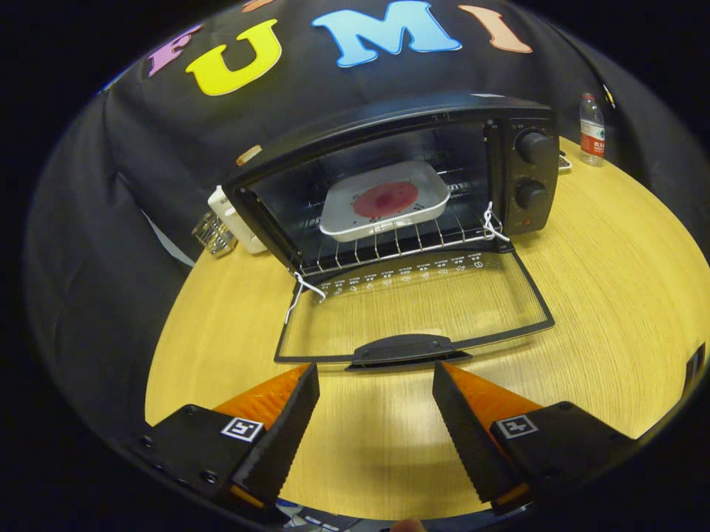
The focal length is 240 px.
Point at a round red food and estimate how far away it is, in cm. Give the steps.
Pixel: (387, 198)
Opposite edges: (353, 208), (417, 190)
Span in pixels = √((417 − 353)² + (208 − 190)²) = 66 px
True span ≈ 7.8 cm
Distance from the camera = focal length × true span ÷ span in pixels = 240 × 7.8 ÷ 66 = 28.4 cm
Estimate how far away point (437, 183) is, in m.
0.26
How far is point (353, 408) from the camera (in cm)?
20.1
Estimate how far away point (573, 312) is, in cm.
19.3
